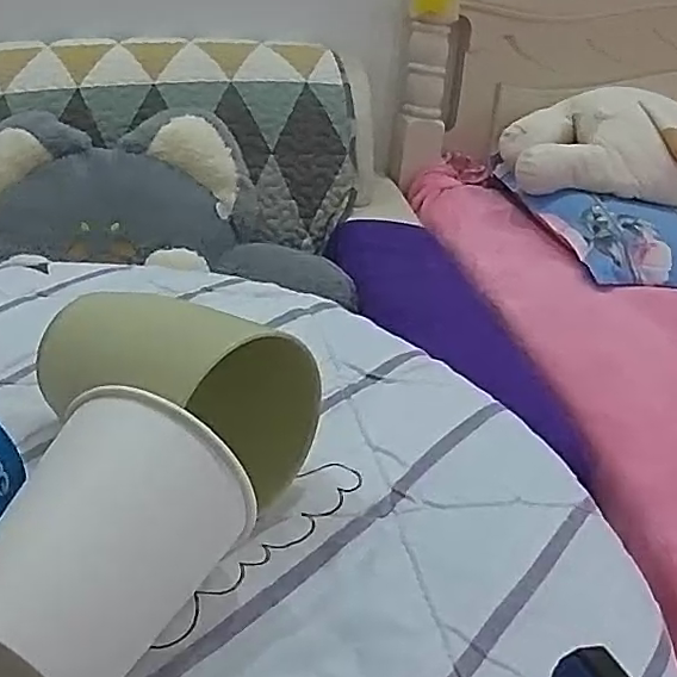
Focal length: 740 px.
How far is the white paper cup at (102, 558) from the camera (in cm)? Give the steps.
Physical size ≈ 5.7 cm
Edges: (13, 499), (178, 609)
Size in pixels = √((178 − 13)² + (609 − 499)²) = 198 px
Depth = focal length × physical size ÷ size in pixels = 740 × 5.7 ÷ 198 = 21.3 cm
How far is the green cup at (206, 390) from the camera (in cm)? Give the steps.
Physical size ≈ 11.6 cm
Edges: (54, 320), (313, 439)
Size in pixels = √((313 − 54)² + (439 − 320)²) = 285 px
Depth = focal length × physical size ÷ size in pixels = 740 × 11.6 ÷ 285 = 30.1 cm
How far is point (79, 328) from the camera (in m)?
0.287
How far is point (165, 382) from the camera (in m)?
0.239
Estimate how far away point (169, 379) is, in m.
0.240
